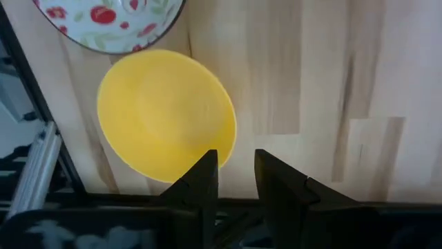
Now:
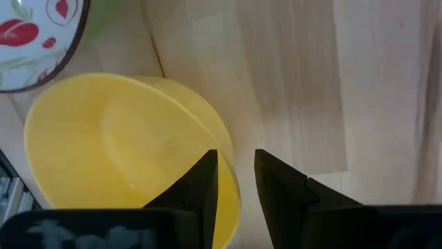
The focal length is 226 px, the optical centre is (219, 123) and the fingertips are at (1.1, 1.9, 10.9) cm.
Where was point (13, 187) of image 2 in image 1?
[48, 131]
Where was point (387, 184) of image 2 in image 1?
[319, 147]
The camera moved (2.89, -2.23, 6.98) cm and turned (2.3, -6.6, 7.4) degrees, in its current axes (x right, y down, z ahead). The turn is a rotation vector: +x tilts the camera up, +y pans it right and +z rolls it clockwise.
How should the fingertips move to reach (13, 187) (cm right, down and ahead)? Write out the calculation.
In image 1: (48, 131)
Lens distortion: small
Corrected for the turn = (48, 131) rotated by (-2.3, 6.6, -7.4) degrees = (88, 158)
Parallax in x = 88 - 13 = 75 px
Pixels from centre = 88 - 219 = -131 px
Depth = (focal length · move right - pixels from centre · move ahead) / parallax = (226 · 2.89 - (-131) · 6.98) / 75 = (653.14 - (-914.38)) / 75 = 1567.52 / 75 = 20.9 cm
Right of the camera ≈ -19.4 cm
Down from the camera ≈ 6.0 cm
Offset = (right, down, depth) - fingertips = (-19.4, 6.0, 20.9) - (1.1, 1.9, 10.9) = (-20.5, 4.1, 10.0) cm
Between the fingers? no
